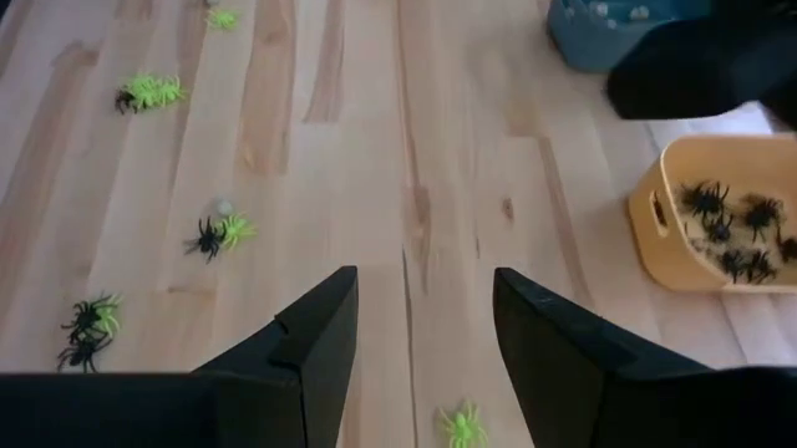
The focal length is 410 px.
To reach the black spider at column 765, row 210, the yellow-green spider at column 463, row 428 would have to move horizontally in the image, toward the right.
The way the yellow-green spider at column 463, row 428 must go, vertically in the frame, to land at the black spider at column 765, row 210 is up.
